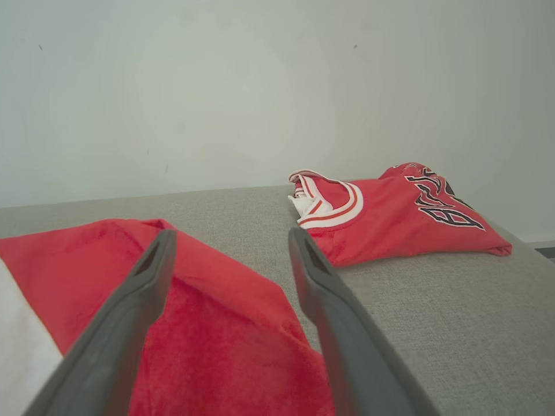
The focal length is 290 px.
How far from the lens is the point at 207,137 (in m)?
0.569

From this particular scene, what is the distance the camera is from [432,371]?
18.7cm

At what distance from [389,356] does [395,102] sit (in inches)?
24.46

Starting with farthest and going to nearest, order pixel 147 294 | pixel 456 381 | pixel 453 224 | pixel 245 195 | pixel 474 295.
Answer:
pixel 245 195 > pixel 453 224 > pixel 474 295 > pixel 456 381 > pixel 147 294

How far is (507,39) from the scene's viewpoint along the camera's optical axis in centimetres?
57.7

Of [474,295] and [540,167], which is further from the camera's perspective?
[540,167]

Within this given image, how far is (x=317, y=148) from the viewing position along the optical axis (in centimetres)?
61.0

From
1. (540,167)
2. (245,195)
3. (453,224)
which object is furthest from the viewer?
(540,167)

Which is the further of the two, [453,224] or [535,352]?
[453,224]

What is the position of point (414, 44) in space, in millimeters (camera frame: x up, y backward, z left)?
(301, -559, -251)

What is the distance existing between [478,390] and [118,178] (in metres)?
0.641

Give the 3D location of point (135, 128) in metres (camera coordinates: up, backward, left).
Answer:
(0.161, -0.541, 0.284)

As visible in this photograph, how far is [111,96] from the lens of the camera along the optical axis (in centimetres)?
51.2

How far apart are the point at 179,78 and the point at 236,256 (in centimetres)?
40.6

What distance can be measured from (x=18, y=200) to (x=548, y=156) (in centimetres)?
120.9

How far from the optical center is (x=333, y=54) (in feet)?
1.787

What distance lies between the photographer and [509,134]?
655 mm

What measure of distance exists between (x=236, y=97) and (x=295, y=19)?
163mm

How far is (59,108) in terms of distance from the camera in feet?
1.652

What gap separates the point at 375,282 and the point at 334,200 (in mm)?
109

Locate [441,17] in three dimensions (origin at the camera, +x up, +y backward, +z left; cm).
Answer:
(34.2, -54.7, -29.4)

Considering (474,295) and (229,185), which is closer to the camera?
(474,295)

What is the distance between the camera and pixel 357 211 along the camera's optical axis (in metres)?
0.303
